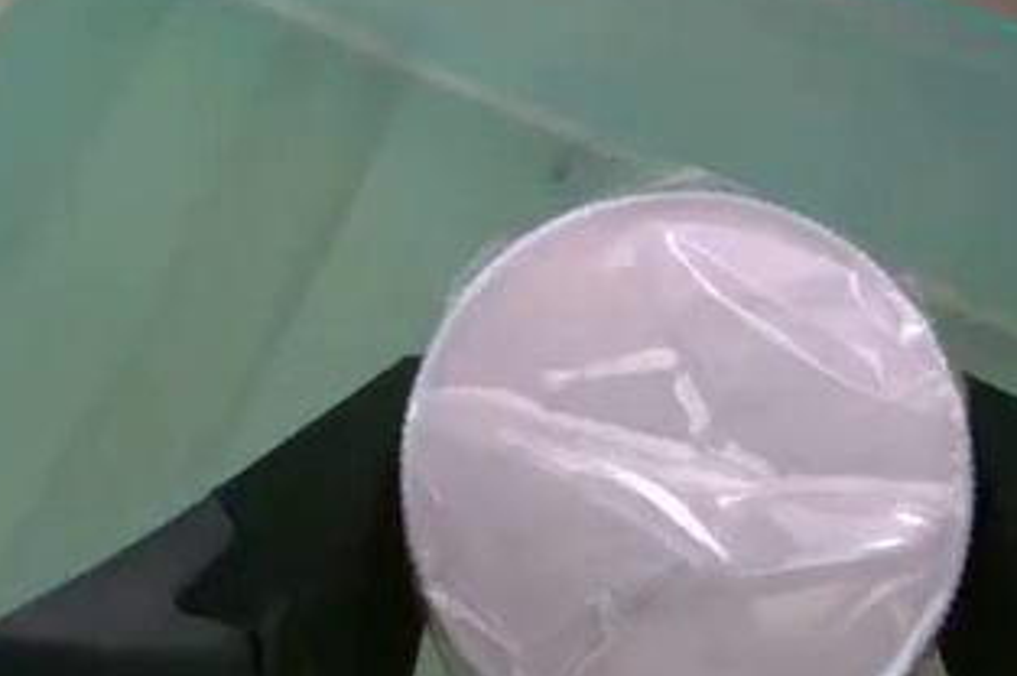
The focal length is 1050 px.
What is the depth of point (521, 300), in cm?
8.8
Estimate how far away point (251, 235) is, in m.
0.180
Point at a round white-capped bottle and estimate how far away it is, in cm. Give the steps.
Pixel: (687, 485)
Opposite edges: (424, 357), (945, 600)
Span in pixels = √((945 - 424)² + (600 - 357)²) = 575 px
Physical span ≈ 4.4 cm
Distance = focal length × physical span / span in pixels = 1050 × 4.4 / 575 = 8.0 cm
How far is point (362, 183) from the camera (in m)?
0.182
